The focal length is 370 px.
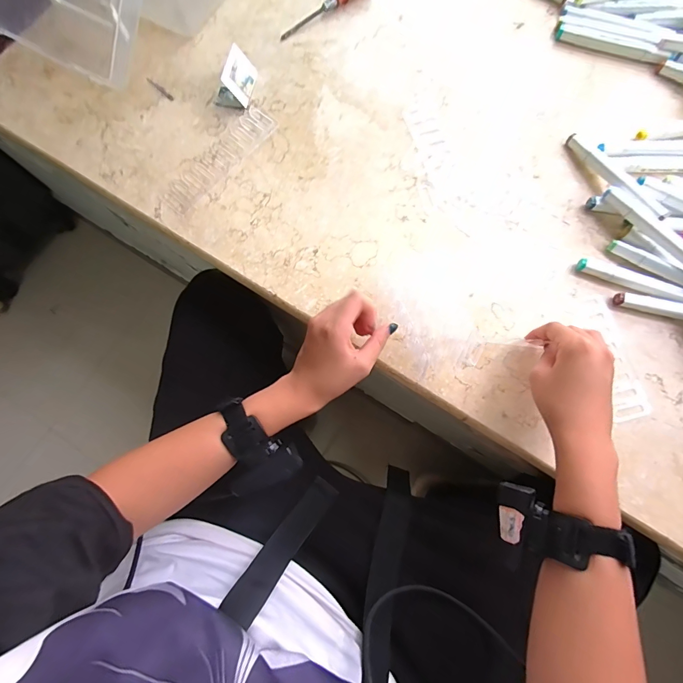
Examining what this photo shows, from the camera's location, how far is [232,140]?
0.482 m

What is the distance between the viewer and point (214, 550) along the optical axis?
39.7cm

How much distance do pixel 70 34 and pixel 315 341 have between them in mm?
545

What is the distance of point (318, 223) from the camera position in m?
0.457

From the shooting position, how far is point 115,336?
1074 mm

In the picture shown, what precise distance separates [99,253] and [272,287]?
869 mm

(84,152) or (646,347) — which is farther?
(84,152)

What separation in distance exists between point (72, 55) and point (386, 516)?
2.351 ft

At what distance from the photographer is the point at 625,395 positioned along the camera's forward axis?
40.9 centimetres

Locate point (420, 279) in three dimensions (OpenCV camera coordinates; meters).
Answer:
(0.094, -0.074, 0.441)

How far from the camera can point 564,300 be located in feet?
1.421

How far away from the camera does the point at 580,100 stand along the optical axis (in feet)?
1.648

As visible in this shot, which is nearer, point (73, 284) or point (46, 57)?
point (46, 57)

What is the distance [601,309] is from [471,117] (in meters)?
0.295

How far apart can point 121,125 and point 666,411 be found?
0.737 metres

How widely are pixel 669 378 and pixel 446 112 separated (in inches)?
16.47

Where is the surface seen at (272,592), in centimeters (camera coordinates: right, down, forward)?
(-6.5, 23.7, 35.2)

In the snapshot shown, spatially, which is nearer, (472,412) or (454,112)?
(472,412)

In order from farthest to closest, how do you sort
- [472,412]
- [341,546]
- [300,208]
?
1. [341,546]
2. [300,208]
3. [472,412]

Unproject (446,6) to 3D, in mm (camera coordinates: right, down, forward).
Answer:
(149, -475, 529)

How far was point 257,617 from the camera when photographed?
0.322 meters

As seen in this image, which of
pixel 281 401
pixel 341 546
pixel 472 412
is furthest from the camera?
pixel 341 546

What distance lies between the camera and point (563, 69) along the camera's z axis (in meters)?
0.508
